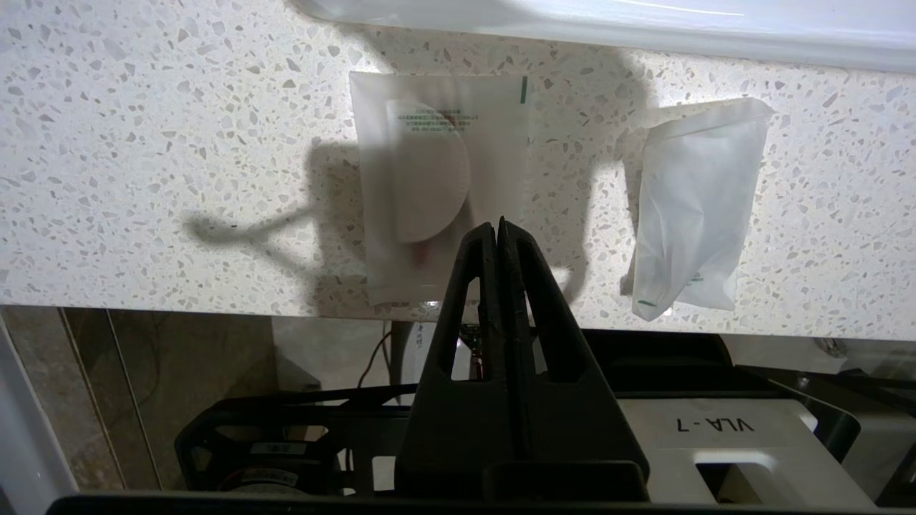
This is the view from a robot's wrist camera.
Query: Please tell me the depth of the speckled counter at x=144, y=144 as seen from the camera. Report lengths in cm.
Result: 18.2
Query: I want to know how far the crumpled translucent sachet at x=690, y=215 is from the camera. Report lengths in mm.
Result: 179
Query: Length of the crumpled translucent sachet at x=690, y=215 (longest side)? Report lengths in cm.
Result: 8.2
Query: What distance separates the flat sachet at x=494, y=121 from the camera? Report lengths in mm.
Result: 176
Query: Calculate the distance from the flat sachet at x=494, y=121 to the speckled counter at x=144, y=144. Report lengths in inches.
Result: 5.4
